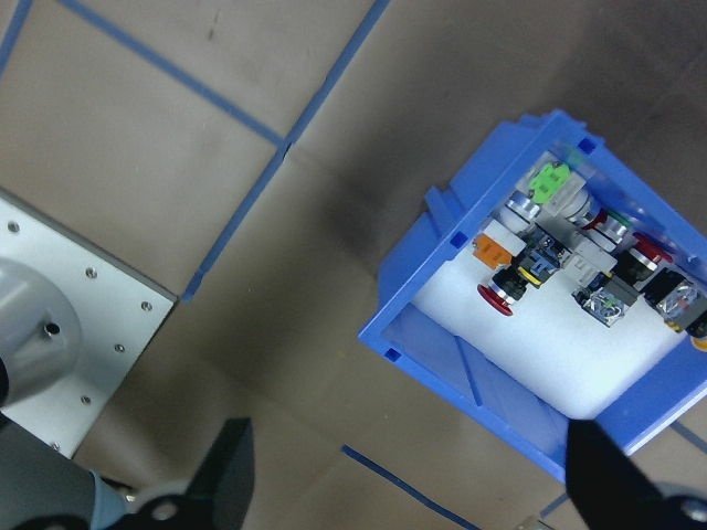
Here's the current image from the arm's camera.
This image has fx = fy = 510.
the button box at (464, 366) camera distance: 43.6 cm
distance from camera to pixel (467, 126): 43.8 cm
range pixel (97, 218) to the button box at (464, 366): 36.1 cm
